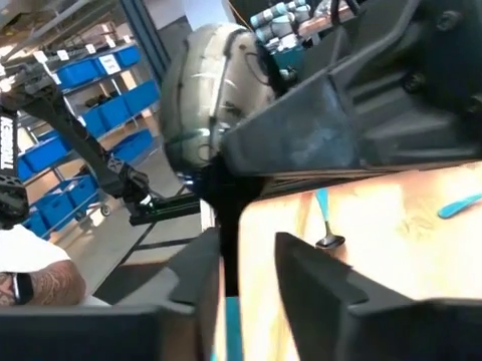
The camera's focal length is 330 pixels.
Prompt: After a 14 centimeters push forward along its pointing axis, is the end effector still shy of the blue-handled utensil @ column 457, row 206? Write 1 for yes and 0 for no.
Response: 1

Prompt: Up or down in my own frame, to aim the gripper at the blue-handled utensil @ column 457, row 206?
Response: down

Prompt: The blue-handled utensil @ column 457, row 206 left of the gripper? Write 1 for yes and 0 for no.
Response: 0

